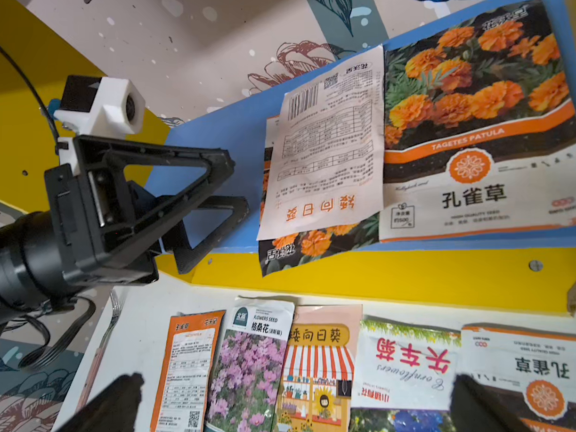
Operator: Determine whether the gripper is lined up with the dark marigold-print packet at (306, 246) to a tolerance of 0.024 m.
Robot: nope
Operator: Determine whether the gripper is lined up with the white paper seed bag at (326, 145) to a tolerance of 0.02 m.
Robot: nope
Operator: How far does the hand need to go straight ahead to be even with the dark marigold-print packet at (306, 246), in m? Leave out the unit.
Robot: 0.144
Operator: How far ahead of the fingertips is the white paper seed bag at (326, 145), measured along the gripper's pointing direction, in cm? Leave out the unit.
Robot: 20.9
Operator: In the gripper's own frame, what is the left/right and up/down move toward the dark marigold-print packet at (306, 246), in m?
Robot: right 0.011 and down 0.045
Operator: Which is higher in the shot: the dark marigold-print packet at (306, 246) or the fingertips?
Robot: the dark marigold-print packet at (306, 246)
